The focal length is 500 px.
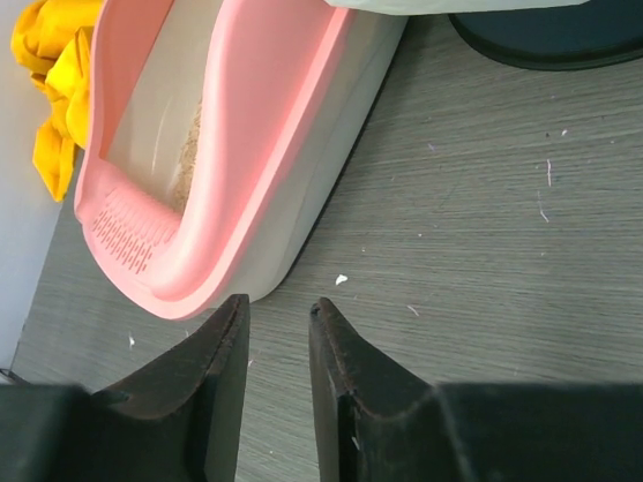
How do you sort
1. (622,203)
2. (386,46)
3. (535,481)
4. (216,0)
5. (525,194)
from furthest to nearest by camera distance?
(216,0) > (386,46) > (525,194) > (622,203) > (535,481)

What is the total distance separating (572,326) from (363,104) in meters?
0.208

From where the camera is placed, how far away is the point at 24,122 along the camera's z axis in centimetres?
80.9

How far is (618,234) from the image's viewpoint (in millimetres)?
264

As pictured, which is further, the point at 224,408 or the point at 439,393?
the point at 224,408

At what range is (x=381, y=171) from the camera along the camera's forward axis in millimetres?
374

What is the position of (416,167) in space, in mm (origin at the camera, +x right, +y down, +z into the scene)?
(65, -51, 355)

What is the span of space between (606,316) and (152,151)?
451 mm

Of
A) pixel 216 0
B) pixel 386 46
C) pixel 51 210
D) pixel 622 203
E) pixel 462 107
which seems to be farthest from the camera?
pixel 51 210

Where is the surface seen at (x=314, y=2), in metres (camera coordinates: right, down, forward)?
(-0.005, -0.150, 0.314)

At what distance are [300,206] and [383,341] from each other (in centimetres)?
11.2

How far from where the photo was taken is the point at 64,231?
74.0 cm

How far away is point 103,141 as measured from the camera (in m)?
0.485

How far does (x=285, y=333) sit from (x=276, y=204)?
11.0 cm

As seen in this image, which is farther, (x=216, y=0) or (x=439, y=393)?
(x=216, y=0)

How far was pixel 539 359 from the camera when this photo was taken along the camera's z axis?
270 millimetres

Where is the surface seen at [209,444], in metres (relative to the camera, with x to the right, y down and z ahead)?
(-0.017, 0.031, 0.075)

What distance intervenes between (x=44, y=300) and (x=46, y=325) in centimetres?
4.9

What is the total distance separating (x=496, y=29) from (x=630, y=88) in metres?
0.089

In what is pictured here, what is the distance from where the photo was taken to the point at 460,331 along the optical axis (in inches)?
11.87

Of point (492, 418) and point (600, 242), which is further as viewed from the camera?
point (600, 242)

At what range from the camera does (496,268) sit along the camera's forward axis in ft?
0.981

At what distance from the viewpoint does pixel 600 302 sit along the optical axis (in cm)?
26.0
